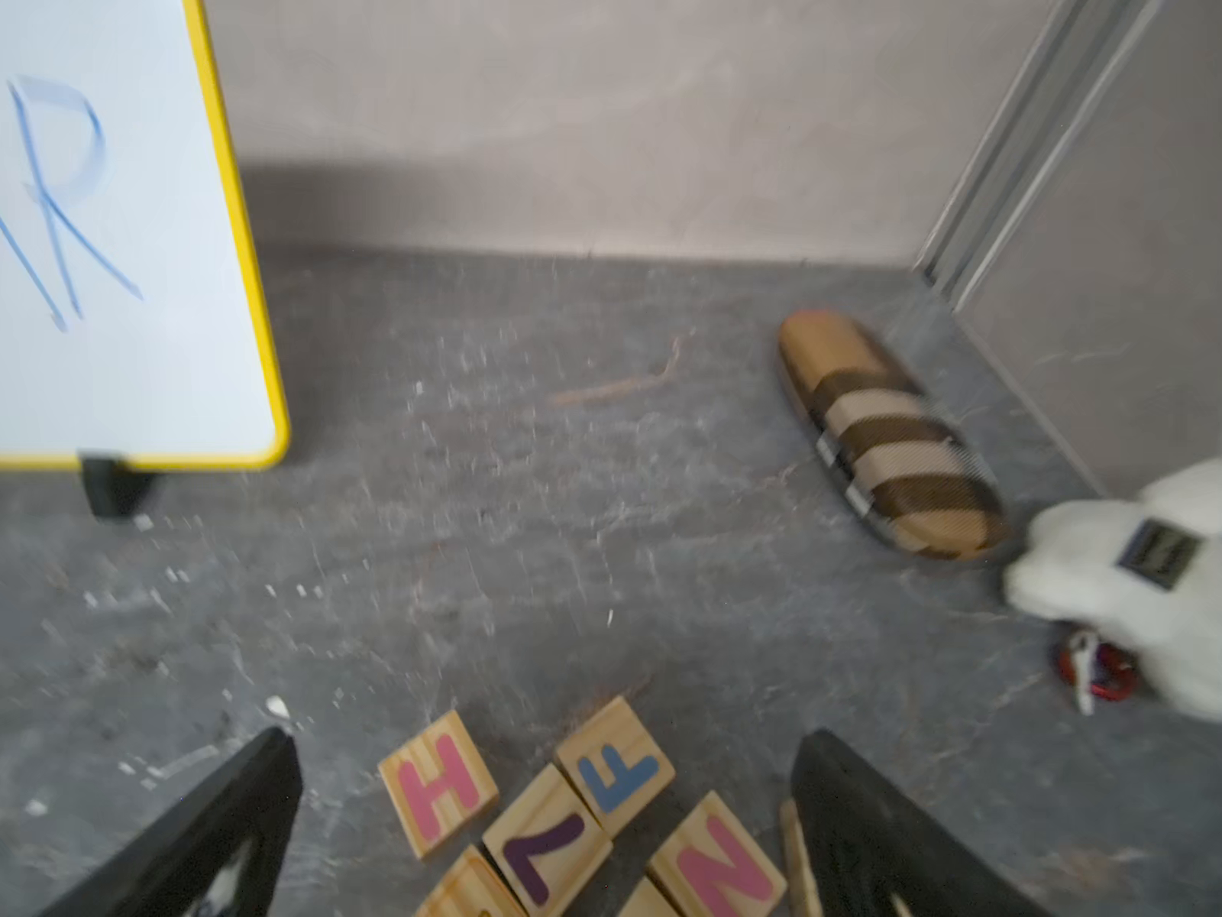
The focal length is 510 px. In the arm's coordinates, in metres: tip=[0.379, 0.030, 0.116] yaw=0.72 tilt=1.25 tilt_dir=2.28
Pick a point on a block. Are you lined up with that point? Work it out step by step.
Block: pixel (437, 778)
Where the gripper would land if lowered straight down: (551, 854)
Error right in the image ≈ -0.038 m
Error up in the image ≈ 0.019 m
Image right, in the arm's axes = (cos(yaw), sin(yaw)) = (cos(0.72), sin(0.72)) = (0.752, 0.659)
Image up, in the arm's axes = (-sin(yaw), cos(yaw)) = (-0.659, 0.752)
Move = error right × image right + error up × image up = -0.038 × (0.752, 0.659) + 0.019 × (-0.659, 0.752) = (-0.041, -0.011) m
Goal = tip + move = (0.379, 0.030) + (-0.041, -0.011) = (0.338, 0.019) m
Distance to move = √((-0.041)² + (-0.011)²) = 0.042 m
Lined up (within 0.02 m)? 0.042 ≥ 0.02, so no
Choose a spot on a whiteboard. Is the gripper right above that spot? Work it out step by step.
Whiteboard: pixel (59, 326)
Where the gripper would land if lowered straight down: (551, 854)
Error right in the image ≈ -0.218 m
Error up in the image ≈ 0.163 m
Image right, in the arm's axes = (cos(yaw), sin(yaw)) = (cos(0.72), sin(0.72)) = (0.752, 0.659)
Image up, in the arm's axes = (-sin(yaw), cos(yaw)) = (-0.659, 0.752)
Move = error right × image right + error up × image up = -0.218 × (0.752, 0.659) + 0.163 × (-0.659, 0.752) = (-0.271, -0.021) m
Goal = tip + move = (0.379, 0.030) + (-0.271, -0.021) = (0.108, 0.009) m
Distance to move = √((-0.271)² + (-0.021)²) = 0.272 m
Lined up (within 0.02 m)? 0.272 ≥ 0.02, so no
